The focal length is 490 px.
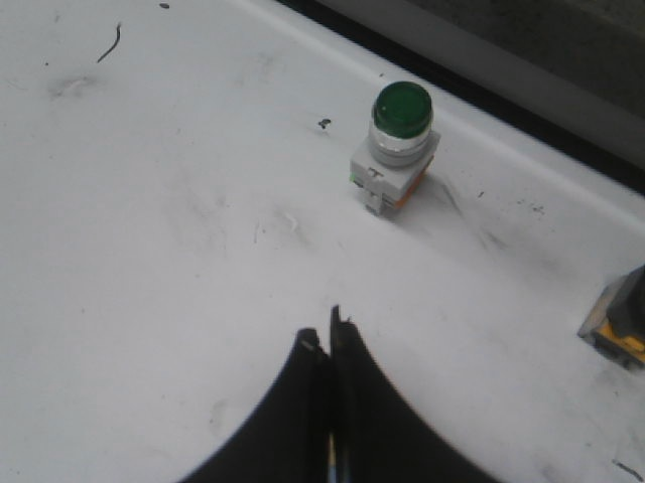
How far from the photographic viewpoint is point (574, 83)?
0.240 m

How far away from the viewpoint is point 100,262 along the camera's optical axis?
0.273 metres

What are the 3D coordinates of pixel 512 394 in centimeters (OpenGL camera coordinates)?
(9.3, -8.0, -24.2)

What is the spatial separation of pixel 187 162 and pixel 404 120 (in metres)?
0.144

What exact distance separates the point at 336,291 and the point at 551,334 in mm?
110

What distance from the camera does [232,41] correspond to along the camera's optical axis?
32.8cm

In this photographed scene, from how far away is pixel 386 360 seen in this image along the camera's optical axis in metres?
0.249

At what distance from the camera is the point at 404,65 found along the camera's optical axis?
0.316m

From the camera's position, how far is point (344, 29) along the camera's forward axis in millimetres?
327

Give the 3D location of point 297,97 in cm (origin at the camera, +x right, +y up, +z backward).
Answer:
(-1.4, 8.3, -31.0)

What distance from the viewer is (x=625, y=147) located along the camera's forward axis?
0.269 m

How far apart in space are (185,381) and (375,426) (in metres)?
0.196

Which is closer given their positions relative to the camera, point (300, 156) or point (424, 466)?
point (424, 466)

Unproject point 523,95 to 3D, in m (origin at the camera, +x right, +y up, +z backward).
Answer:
(0.115, 0.076, -0.282)

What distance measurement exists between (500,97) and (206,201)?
0.184m

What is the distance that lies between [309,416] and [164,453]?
0.631 ft

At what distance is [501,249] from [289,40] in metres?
0.188

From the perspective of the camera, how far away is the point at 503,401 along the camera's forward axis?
24.1cm

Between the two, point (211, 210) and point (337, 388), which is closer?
point (337, 388)

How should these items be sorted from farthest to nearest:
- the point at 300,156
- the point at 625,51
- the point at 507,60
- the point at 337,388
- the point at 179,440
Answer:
1. the point at 300,156
2. the point at 507,60
3. the point at 179,440
4. the point at 625,51
5. the point at 337,388

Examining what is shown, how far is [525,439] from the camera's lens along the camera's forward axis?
9.22 inches

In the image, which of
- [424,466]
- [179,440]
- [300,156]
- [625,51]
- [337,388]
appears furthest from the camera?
[300,156]

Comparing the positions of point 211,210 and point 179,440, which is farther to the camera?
point 211,210
